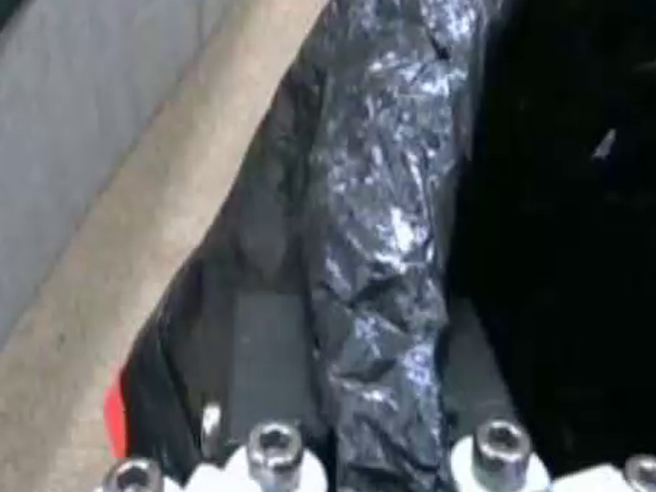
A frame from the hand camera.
Comparing the surface at <324, 420> and the surface at <97, 19>, the smaller distance from the camera belongs to the surface at <324, 420>.
The distance from the camera to the surface at <499, 433> is four inches.
Out of the surface at <378, 206> and the surface at <38, 179>, the one further from the camera is the surface at <38, 179>.
